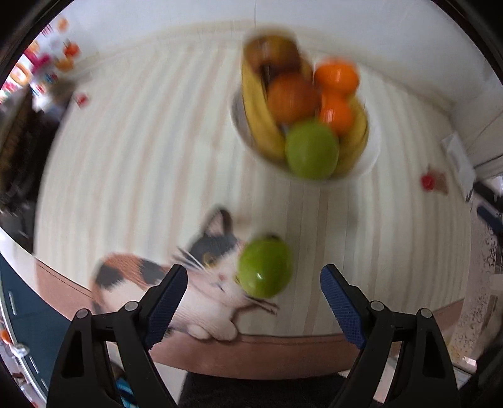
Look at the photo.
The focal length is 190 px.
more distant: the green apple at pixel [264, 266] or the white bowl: white bowl
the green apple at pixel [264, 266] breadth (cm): 5.2
